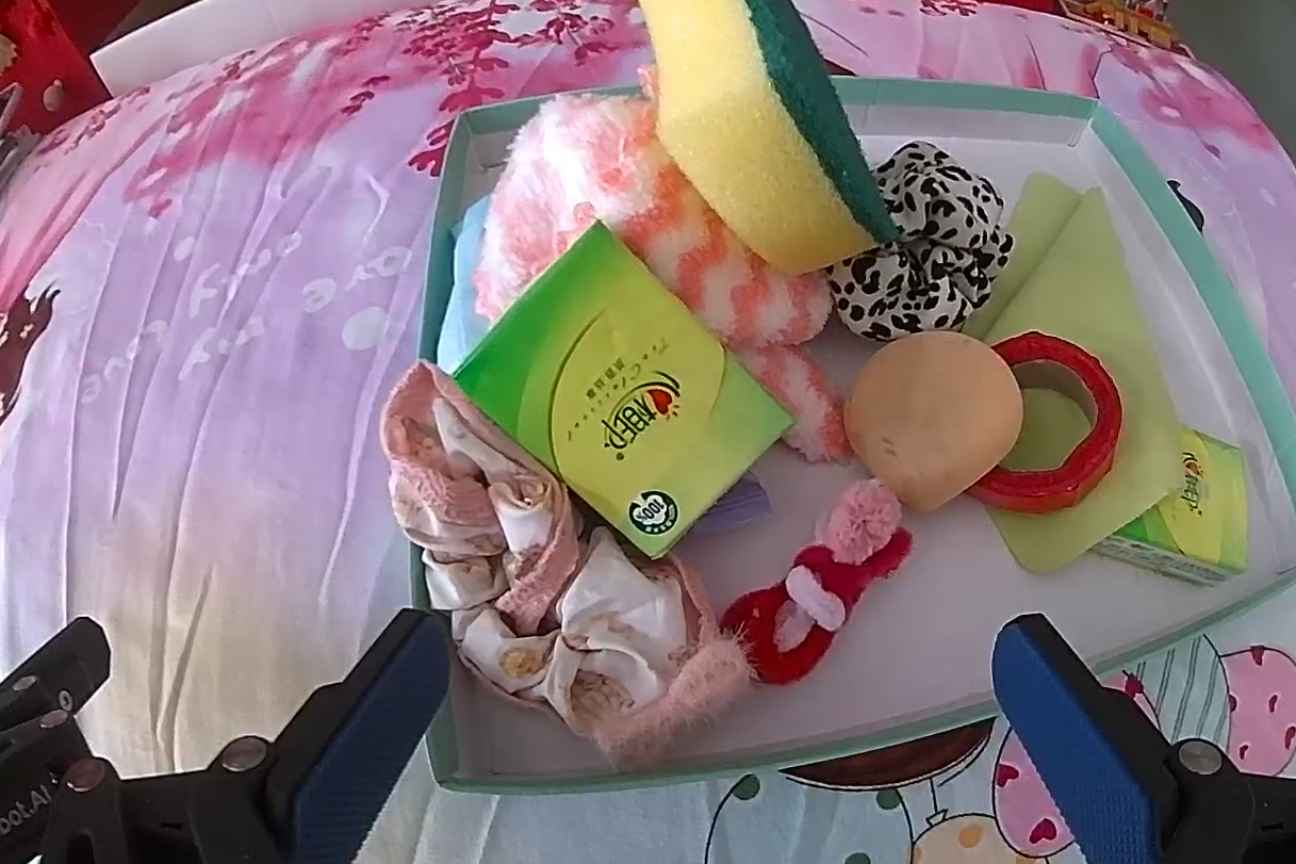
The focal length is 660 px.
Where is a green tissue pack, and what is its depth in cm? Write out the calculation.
Pixel: (620, 397)
Opposite edges: (521, 296), (722, 494)
Size in pixels = √((722 - 521)² + (494 - 296)²) = 282 px
Real size ≈ 6.2 cm
Depth = focal length × real size / size in pixels = 660 × 6.2 / 282 = 14.5 cm
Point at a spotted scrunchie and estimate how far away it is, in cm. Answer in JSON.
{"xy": [929, 259], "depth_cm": 18.2}
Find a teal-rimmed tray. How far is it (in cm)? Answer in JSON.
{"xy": [1223, 369], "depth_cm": 20.9}
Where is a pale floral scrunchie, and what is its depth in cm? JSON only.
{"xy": [535, 579], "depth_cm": 14.1}
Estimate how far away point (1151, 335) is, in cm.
22.3
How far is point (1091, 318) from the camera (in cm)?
20.5
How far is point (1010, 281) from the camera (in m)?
0.222
